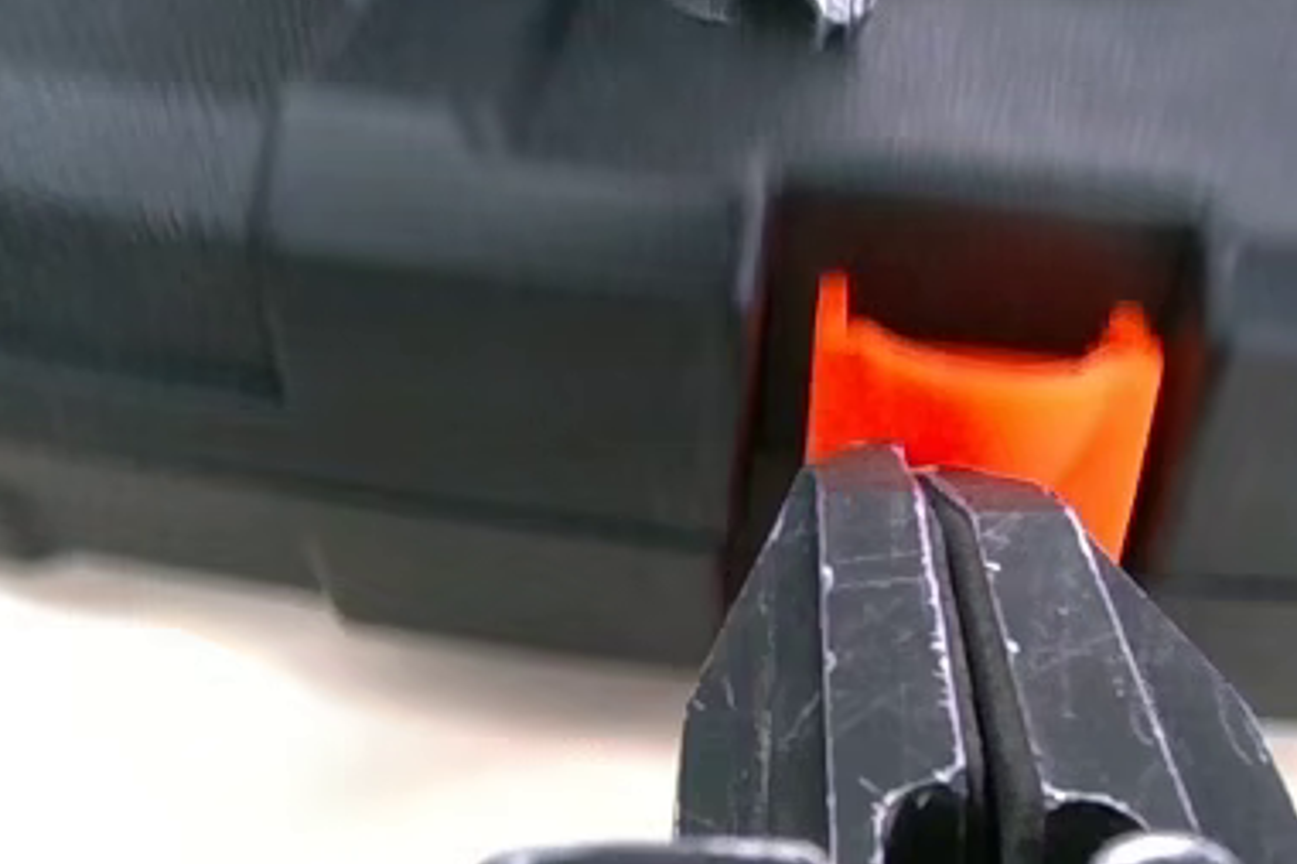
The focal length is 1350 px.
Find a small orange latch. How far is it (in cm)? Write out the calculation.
Position in the image: (974, 401)
Endpoints: (809, 397), (1151, 433)
Size in the image = sqrt((1151 - 809)**2 + (433 - 397)**2) = 344 px
Physical size ~ 2.8 cm
Distance = focal length * physical size / size in the image = 1350 * 2.8 / 344 = 11.0 cm
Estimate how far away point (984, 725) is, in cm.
6.7
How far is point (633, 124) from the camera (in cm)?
11.1
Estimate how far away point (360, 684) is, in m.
0.137
